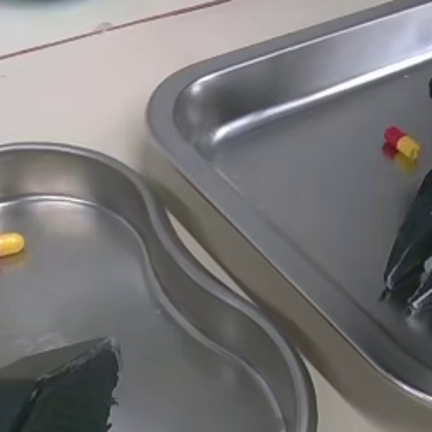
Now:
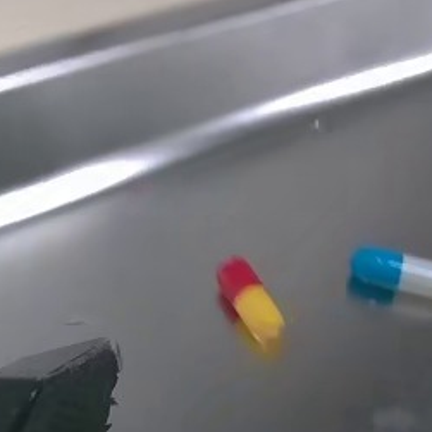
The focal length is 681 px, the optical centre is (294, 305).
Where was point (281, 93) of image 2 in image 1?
[386, 60]
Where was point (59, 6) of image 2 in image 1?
[249, 22]
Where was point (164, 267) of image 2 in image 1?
[359, 134]
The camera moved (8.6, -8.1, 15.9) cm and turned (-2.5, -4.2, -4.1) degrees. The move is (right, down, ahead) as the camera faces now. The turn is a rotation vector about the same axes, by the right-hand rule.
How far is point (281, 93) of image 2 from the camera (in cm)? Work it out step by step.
Same point in image 1: (386, 60)
Lens distortion: small
With the camera's turn undone = (386, 60) rotated by (2.5, 4.2, 4.1) degrees = (458, 32)
Parallax in x = 458 - 281 = 177 px
Pixels from centre = 458 - 294 = 164 px
Depth = (focal length × move right - pixels from centre × move ahead) / parallax = (681 × 8.6 - 164 × 15.9) / 177 = (5856.6 - 2607.6) / 177 = 3249 / 177 = 18.4 cm
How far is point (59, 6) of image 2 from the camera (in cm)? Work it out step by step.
Same point in image 1: (249, 22)
Lens distortion: too large to triangulate
Depth ≈ 20.5 cm
